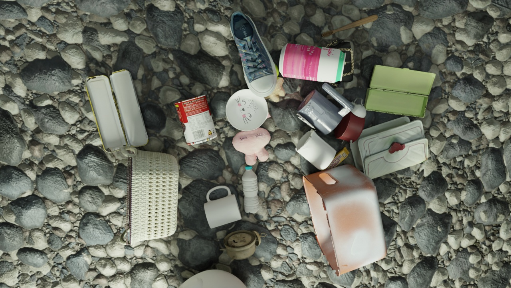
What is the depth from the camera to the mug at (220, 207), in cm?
105.1
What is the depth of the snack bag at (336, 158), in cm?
108.5
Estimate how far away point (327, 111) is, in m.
0.97
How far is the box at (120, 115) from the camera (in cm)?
98.6
